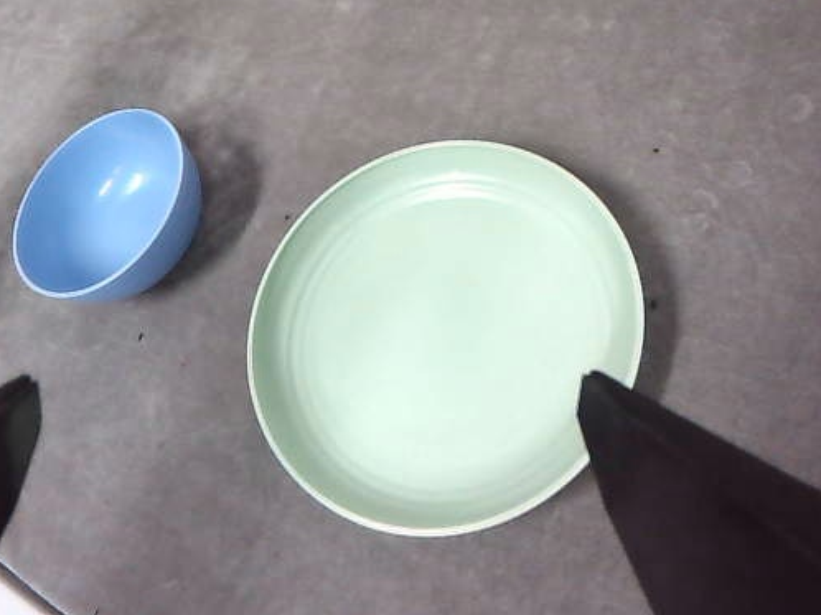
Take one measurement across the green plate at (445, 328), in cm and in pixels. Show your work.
Real span: about 19.7 cm
Edges: (339, 513), (548, 160)
Span in pixels = sqrt((548 - 339)^2 + (513 - 160)^2) = 410 px
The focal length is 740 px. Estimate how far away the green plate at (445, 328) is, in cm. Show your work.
Distance from the camera = focal length * real span / span in pixels = 740 * 19.7 / 410 = 35.6 cm
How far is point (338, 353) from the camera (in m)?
0.395
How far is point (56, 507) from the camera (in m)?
0.442
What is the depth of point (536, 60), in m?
0.430
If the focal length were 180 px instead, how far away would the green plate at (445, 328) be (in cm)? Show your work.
Distance from the camera = focal length * real span / span in pixels = 180 * 19.7 / 410 = 8.6 cm
